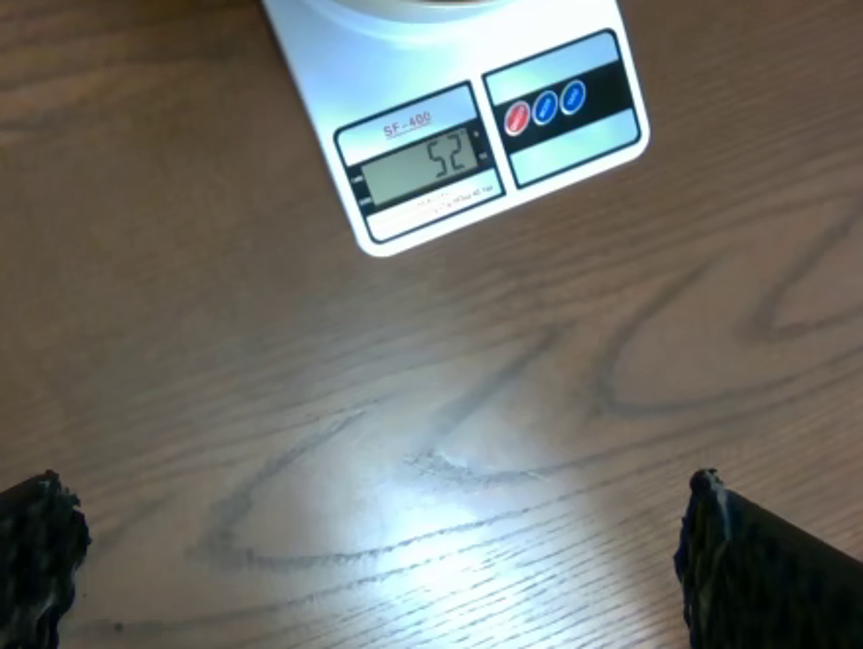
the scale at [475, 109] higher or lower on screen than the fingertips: Higher.
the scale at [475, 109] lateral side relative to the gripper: Right.
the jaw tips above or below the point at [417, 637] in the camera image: Above.
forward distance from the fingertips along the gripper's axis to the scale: 22.8 cm.
